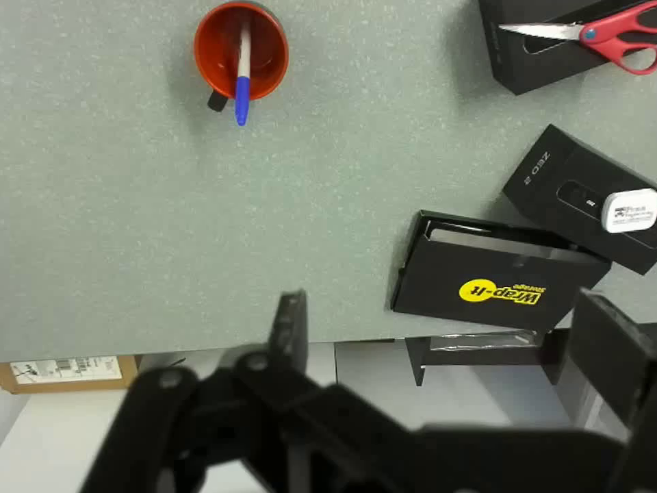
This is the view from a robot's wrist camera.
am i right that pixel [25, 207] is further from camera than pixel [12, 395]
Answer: No.
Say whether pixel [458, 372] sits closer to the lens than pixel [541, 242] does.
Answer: No.
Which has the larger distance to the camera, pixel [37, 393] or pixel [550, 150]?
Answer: Pixel [37, 393].
